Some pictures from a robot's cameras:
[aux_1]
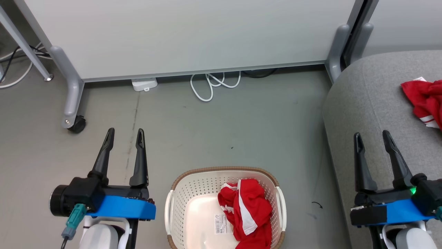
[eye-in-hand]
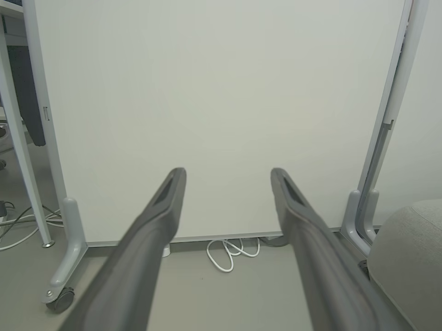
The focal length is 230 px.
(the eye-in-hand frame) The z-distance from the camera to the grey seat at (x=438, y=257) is 415 mm.
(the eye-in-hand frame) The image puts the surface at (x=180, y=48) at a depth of 569 mm.
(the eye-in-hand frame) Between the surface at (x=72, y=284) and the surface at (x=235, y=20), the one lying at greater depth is the surface at (x=72, y=284).
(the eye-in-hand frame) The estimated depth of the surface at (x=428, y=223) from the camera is 463 mm.
